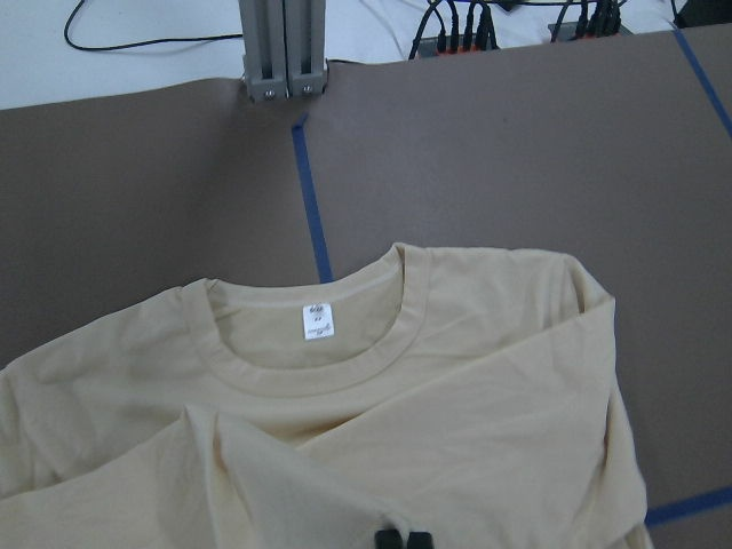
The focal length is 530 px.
The z-distance from the camera to the surface at column 198, row 304 is 380 millimetres.
The z-distance from the camera to the surface at column 246, row 26 is 383 millimetres.
The z-distance from the camera to the surface at column 406, row 81 is 481 millimetres.
The z-distance from the camera to the surface at column 359, row 207 is 427 millimetres.
The z-distance from the camera to the surface at column 336, row 302 is 394 millimetres.
The z-distance from the camera to the surface at column 296, row 206 is 423 millimetres.
The estimated depth of the surface at column 617, row 62 from the camera is 513 millimetres.
The surface at column 296, row 206 lies at a distance from the surface at column 359, row 207 of about 50 millimetres.
